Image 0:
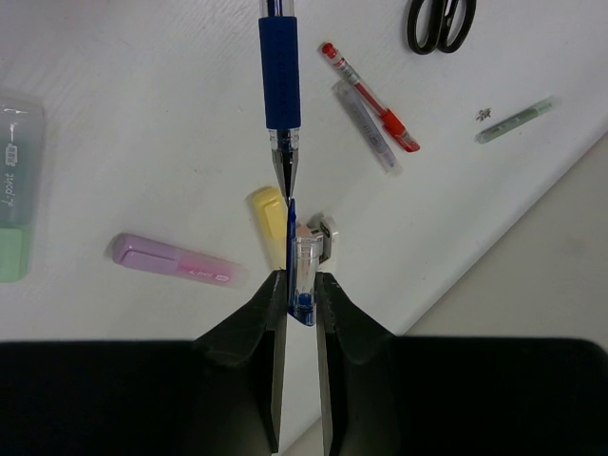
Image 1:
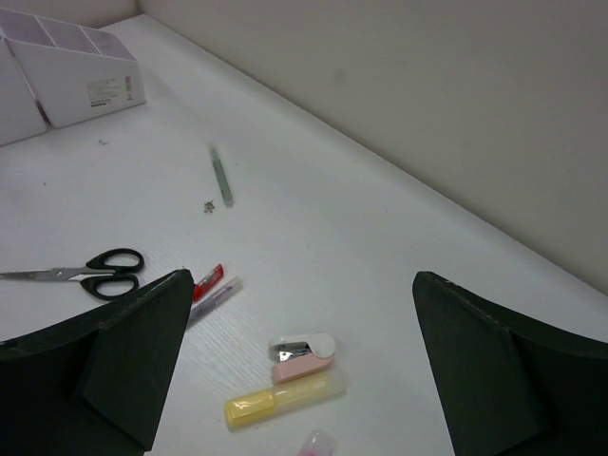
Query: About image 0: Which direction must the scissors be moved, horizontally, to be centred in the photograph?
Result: left
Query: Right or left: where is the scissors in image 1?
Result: left
